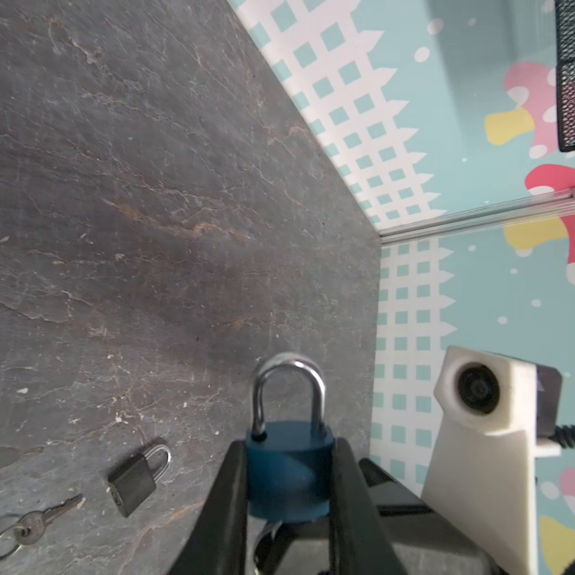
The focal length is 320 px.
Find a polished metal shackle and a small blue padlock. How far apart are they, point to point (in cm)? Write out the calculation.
Polished metal shackle: at (288, 360), depth ≈ 9.2 cm
Small blue padlock: at (288, 452), depth ≈ 8.4 cm
Difference across the image ≈ 2.1 cm
Depth difference = 9.2 - 8.4 = 0.8 cm
Distance = √(difference across the image² + depth difference²) = √(2.1² + 0.8²) = 2.2 cm
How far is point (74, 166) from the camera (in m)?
0.256
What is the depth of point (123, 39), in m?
0.303
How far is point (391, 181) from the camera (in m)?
0.719
